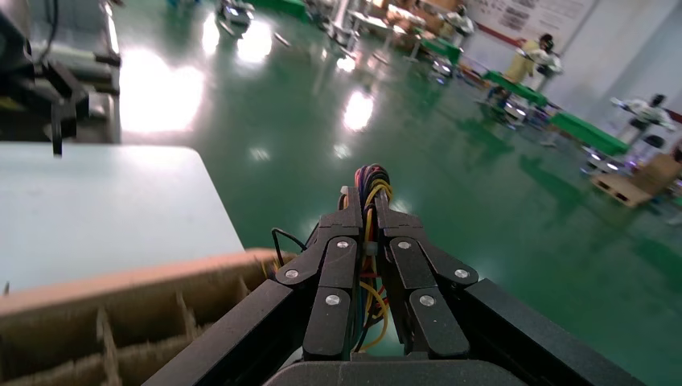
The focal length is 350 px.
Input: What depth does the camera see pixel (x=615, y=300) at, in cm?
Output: Roughly 292.7 cm.
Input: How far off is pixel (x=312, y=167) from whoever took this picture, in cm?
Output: I'd estimate 290.5 cm.
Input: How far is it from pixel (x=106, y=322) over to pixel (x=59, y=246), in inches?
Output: approx 18.8 in
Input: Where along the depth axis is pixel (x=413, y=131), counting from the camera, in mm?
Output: It's about 4336 mm away.
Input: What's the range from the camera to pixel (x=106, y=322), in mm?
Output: Approximately 431 mm.
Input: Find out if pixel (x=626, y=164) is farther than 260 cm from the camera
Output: yes
